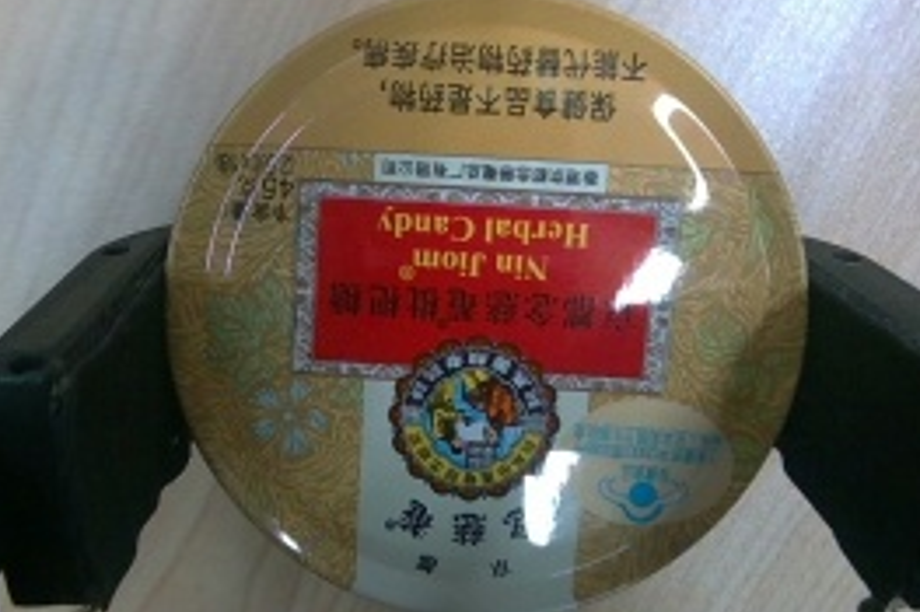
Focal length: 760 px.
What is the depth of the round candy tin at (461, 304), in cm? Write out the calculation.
Actual size ≈ 6.9 cm
Opposite edges: (173, 304), (802, 304)
Size in pixels = 802 - 173 = 629 px
Depth = focal length × actual size / size in pixels = 760 × 6.9 / 629 = 8.3 cm
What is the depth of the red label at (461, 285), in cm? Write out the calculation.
Actual size ≈ 3.4 cm
Opposite edges: (315, 278), (632, 295)
Size in pixels = √((632 - 315)² + (295 - 278)²) = 317 px
Depth = focal length × actual size / size in pixels = 760 × 3.4 / 317 = 8.2 cm
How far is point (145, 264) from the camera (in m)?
0.087
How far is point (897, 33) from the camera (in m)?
0.115
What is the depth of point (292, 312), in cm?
8.2
